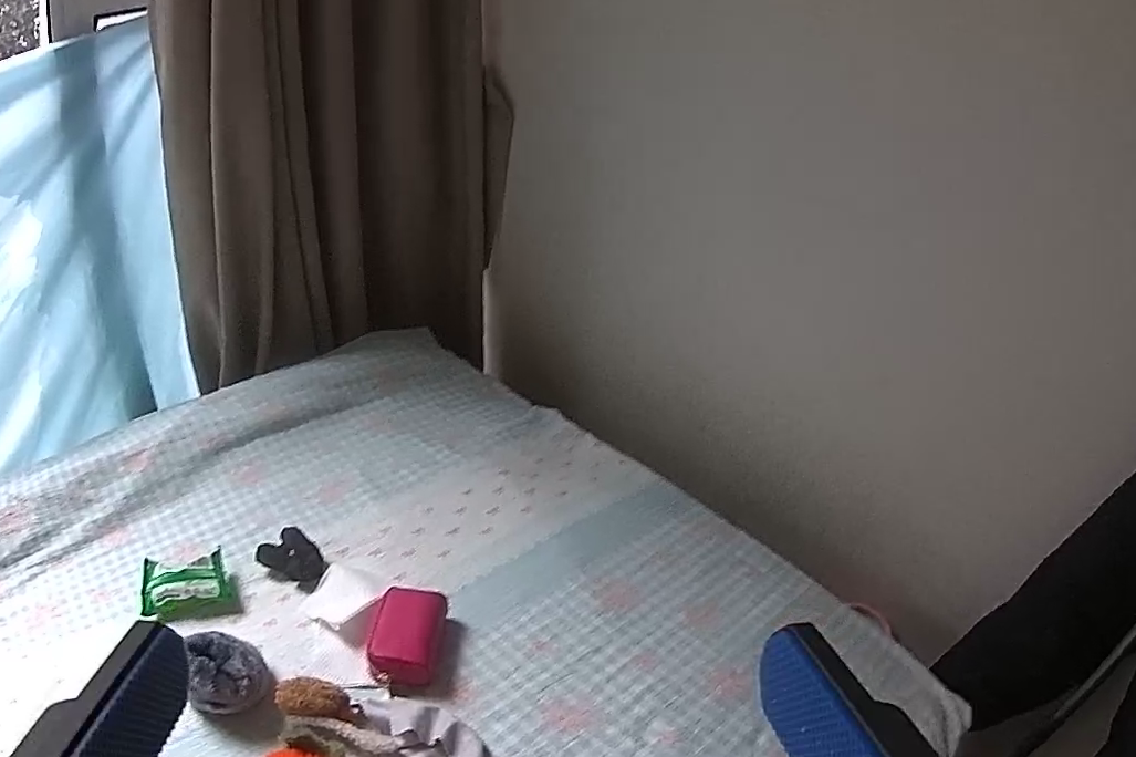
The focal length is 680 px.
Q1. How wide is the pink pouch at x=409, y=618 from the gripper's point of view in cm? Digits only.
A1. 6.8

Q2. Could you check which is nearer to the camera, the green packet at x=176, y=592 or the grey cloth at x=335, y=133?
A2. green packet

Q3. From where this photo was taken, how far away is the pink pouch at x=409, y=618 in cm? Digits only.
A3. 64.4

